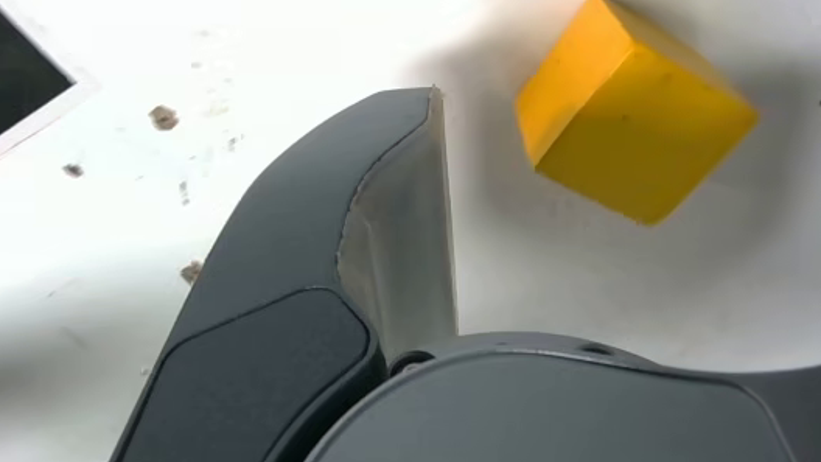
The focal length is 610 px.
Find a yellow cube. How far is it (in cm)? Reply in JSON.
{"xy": [628, 117], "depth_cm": 14.4}
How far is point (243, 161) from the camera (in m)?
0.20
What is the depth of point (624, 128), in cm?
14.6
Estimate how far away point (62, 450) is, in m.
0.28
